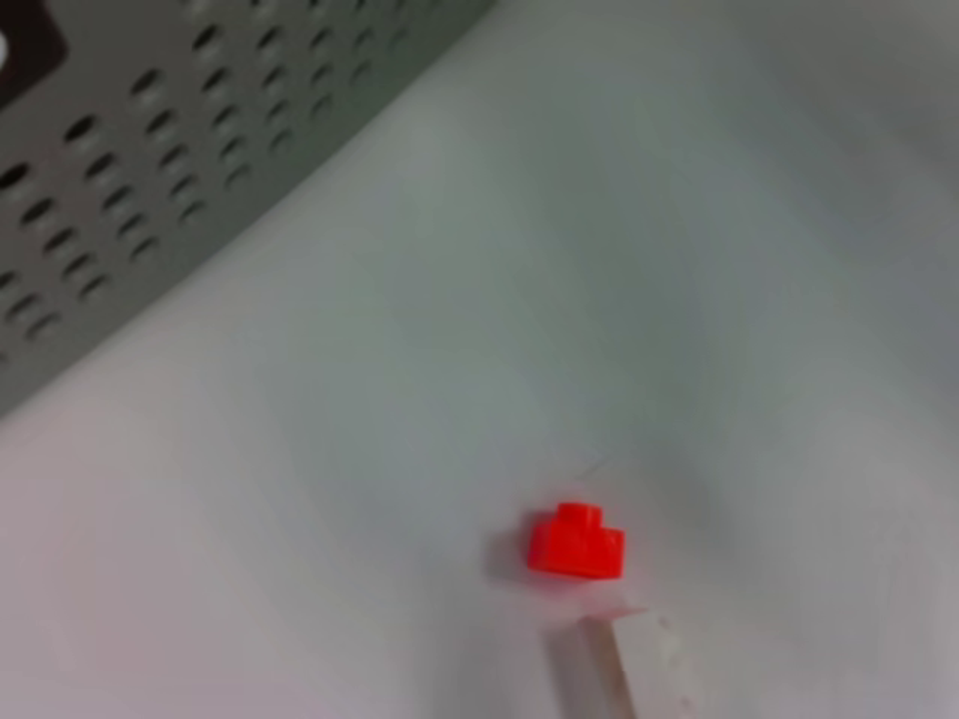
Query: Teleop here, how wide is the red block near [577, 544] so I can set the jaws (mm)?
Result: 20 mm.
